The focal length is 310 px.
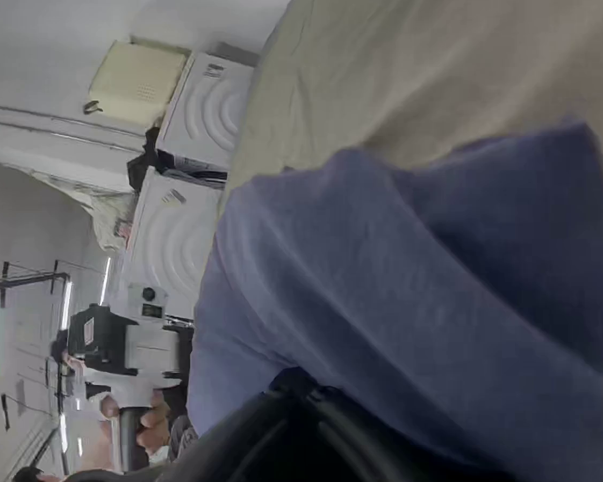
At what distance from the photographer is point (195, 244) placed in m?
1.208

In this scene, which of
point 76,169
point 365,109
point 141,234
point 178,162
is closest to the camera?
point 365,109

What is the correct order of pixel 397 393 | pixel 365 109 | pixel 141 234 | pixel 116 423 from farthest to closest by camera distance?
pixel 141 234 > pixel 116 423 > pixel 365 109 > pixel 397 393

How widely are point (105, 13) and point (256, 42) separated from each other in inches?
33.75

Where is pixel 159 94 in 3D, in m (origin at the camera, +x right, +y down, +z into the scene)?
(-0.717, -0.733, 1.319)

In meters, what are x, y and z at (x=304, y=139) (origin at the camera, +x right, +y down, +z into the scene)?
(0.003, -0.080, 0.232)

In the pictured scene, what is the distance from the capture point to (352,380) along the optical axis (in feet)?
0.247

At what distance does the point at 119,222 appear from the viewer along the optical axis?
1.233 meters

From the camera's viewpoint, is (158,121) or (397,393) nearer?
(397,393)

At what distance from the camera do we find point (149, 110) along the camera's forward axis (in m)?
1.350

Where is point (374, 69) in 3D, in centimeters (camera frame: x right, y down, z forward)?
(3.8, -9.0, 14.1)

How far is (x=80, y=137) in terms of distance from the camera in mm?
1773

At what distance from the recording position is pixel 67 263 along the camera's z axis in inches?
209.11

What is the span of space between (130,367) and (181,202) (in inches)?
43.21

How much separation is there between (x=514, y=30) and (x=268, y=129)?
39.3 centimetres

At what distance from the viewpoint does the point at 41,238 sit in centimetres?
488.3

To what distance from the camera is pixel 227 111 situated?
4.214ft

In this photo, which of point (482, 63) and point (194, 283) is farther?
point (194, 283)

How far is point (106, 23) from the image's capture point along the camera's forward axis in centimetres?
116.5

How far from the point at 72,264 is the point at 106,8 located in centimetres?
617.4

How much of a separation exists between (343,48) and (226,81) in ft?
4.325

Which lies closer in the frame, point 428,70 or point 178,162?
point 428,70

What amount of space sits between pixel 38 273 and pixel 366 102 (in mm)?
7149
